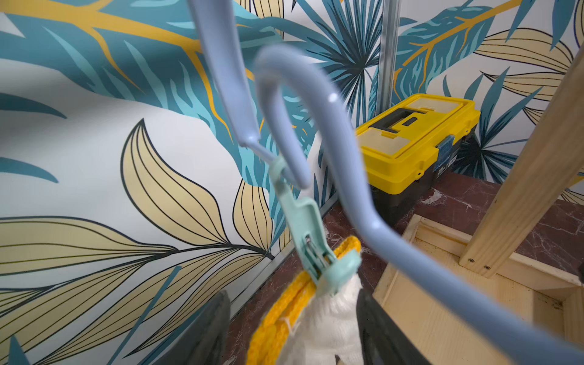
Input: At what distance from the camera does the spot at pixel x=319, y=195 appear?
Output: 0.561 metres
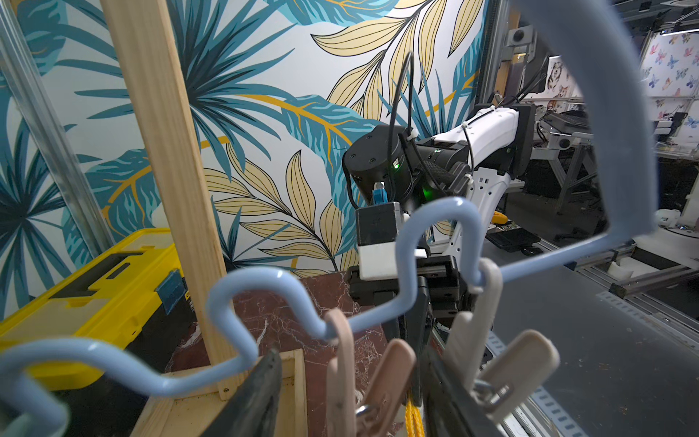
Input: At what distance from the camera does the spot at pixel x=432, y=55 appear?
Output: 0.635 metres
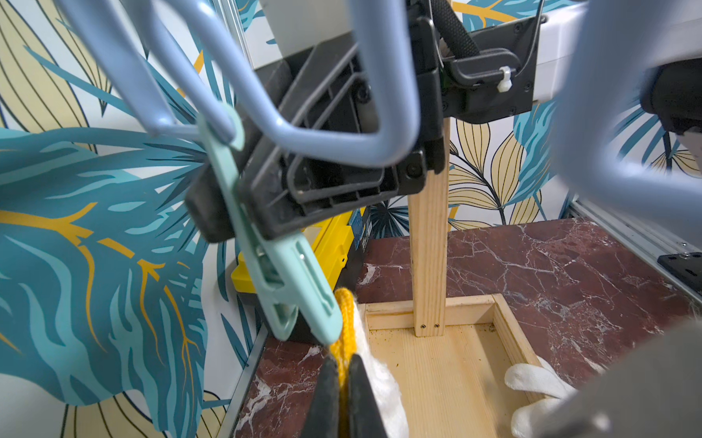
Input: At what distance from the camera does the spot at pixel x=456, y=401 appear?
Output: 0.364 metres
